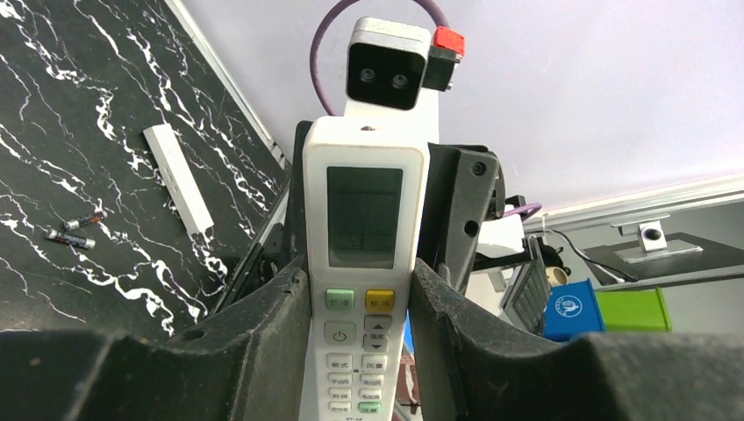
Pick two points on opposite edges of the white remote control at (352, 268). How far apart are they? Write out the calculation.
Actual size ≈ 3.4 cm
Edges: (309, 268), (412, 268)
Size in the image = 412 − 309 = 103 px
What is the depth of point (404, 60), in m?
0.20
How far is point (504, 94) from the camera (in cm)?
65.8
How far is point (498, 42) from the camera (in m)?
0.60
